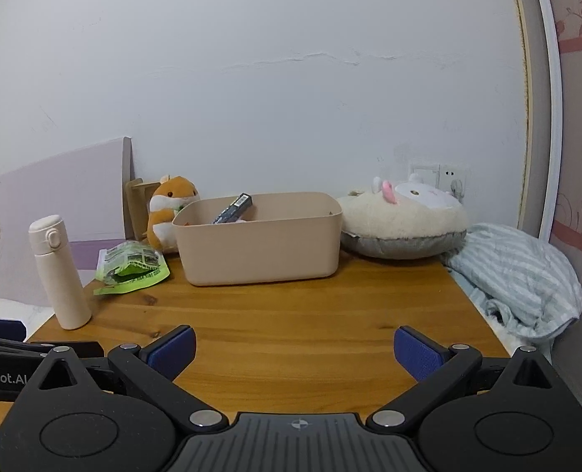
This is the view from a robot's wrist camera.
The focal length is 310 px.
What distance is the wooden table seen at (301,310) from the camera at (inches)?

About 17.9 inches from the camera.

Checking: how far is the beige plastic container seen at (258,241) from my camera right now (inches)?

It's about 19.6 inches away.

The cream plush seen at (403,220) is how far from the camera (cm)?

Roughly 52.2 centimeters from the viewpoint.

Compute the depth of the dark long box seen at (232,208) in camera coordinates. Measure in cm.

Close to 63.7 centimeters.

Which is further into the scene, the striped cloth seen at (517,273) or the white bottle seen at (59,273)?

the striped cloth

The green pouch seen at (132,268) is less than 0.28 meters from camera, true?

No.

